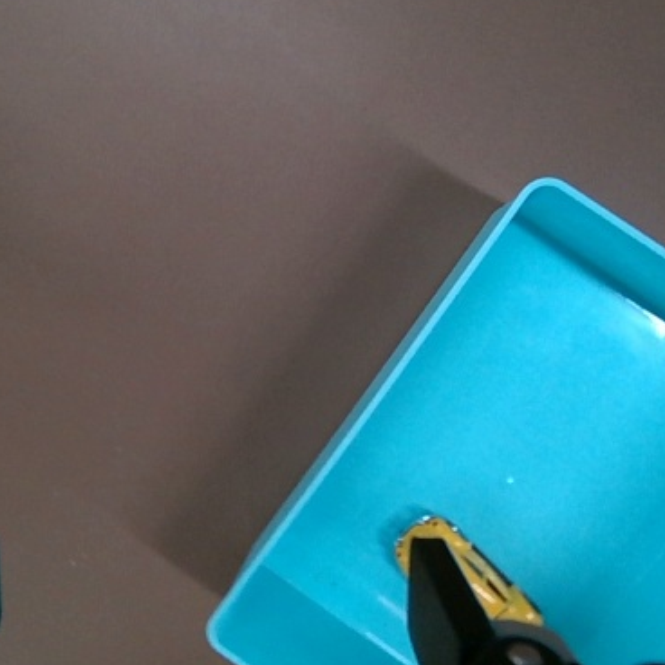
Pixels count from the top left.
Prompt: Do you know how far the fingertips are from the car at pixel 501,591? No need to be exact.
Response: about 361 millimetres

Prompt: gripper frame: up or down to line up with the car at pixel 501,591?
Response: down

